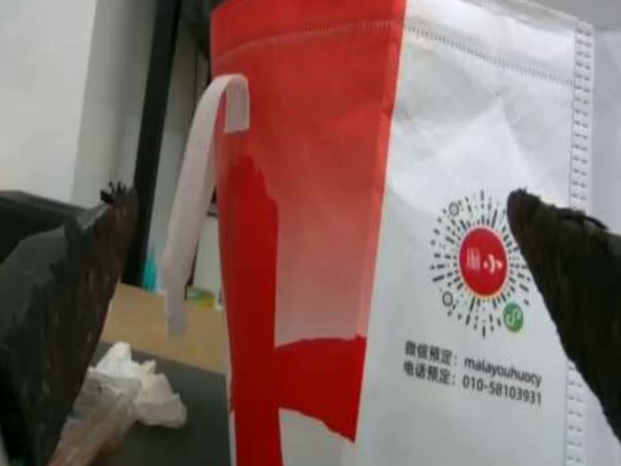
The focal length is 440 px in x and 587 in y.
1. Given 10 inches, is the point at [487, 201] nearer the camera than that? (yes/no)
yes
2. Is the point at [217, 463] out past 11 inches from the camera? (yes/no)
yes
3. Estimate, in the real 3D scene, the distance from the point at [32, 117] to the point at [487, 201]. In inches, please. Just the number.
35.5
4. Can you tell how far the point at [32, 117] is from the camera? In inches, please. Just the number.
32.6
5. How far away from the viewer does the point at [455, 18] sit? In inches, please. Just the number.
8.0
